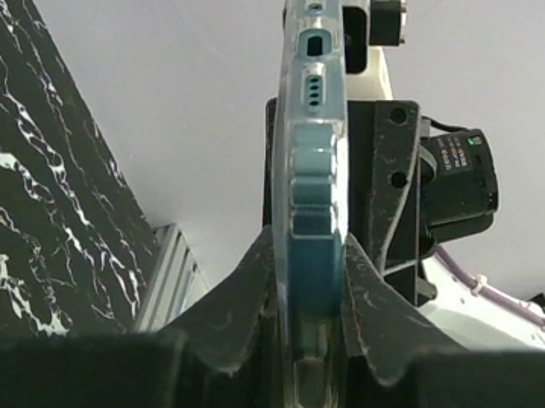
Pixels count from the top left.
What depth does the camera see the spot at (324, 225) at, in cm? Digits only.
9.0
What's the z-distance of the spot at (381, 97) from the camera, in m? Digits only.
0.303
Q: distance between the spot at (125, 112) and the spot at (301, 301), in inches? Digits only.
28.2
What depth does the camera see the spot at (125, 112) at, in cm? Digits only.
77.2
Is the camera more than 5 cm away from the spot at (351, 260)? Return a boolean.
True
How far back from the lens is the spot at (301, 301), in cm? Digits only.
9.5
